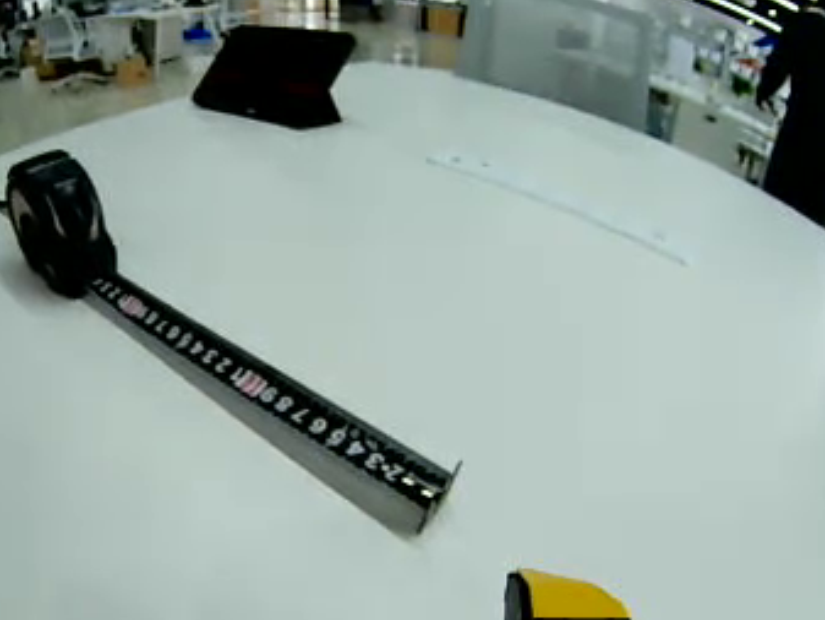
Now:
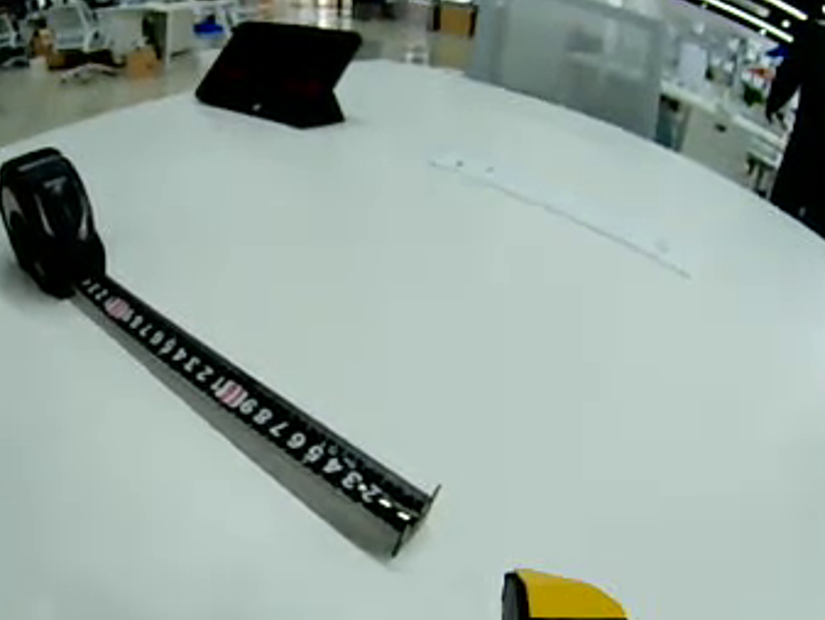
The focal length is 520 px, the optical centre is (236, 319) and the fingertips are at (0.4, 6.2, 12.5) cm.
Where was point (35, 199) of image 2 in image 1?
[46, 200]
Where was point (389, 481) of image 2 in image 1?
[411, 460]
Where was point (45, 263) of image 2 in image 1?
[56, 264]
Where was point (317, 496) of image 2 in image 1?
[340, 478]
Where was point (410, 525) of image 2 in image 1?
[434, 502]
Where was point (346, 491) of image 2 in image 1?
[370, 471]
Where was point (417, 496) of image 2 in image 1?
[439, 473]
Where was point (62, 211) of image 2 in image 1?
[73, 212]
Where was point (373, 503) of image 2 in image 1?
[397, 482]
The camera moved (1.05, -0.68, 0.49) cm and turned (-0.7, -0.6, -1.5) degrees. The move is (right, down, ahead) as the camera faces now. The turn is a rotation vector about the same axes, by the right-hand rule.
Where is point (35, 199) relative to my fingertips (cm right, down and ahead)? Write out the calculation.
In image 1: (46, 200)
Lens distortion: too large to triangulate
Depth by eye ≈ 29.0 cm
Right of the camera ≈ -12.1 cm
Down from the camera ≈ -7.2 cm
Offset = (right, down, depth) - fingertips = (-12.1, -7.2, 29.0) - (0.4, 6.2, 12.5) = (-12.5, -13.4, 16.5) cm
Between the fingers? no
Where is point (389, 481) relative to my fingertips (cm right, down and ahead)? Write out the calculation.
In image 1: (411, 460)
Lens distortion: small
Corrected for the turn = (411, 460) rotated by (0.7, 0.6, 1.5) degrees = (413, 458)
Disparity in x = 413 - 389 = 24 px
Pixels from centre = 413 - 236 = 177 px
Depth = (focal length · move right - pixels from centre · move ahead) / disparity = (520 · 1.05 - 177 · 0.49) / 24 = (546 - 86.73) / 24 = 459.27 / 24 = 19.1 cm
Right of the camera ≈ 6.0 cm
Down from the camera ≈ 6.3 cm
Offset = (right, down, depth) - fingertips = (6.0, 6.3, 19.1) - (0.4, 6.2, 12.5) = (5.6, 0.1, 6.6) cm
Between the fingers? no
